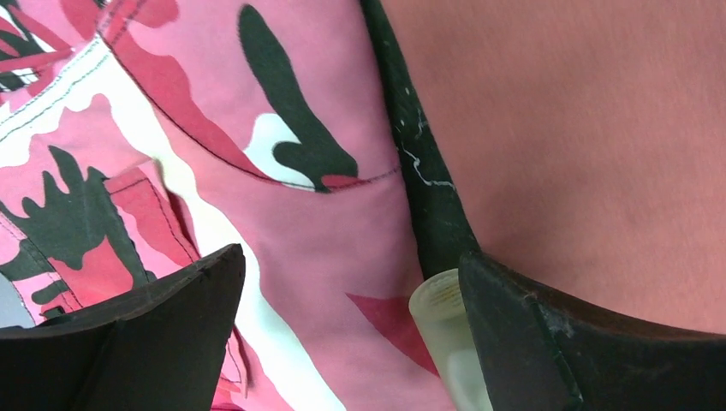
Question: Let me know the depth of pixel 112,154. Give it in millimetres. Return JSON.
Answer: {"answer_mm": 179}

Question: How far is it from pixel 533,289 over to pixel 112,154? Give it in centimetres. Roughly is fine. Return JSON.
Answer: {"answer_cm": 19}

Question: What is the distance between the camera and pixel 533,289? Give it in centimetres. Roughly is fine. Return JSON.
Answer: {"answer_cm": 10}

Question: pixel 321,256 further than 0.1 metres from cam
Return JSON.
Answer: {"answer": true}

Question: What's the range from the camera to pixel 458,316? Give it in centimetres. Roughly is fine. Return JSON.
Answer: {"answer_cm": 15}

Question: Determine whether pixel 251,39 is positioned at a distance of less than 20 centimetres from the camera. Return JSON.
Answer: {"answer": true}

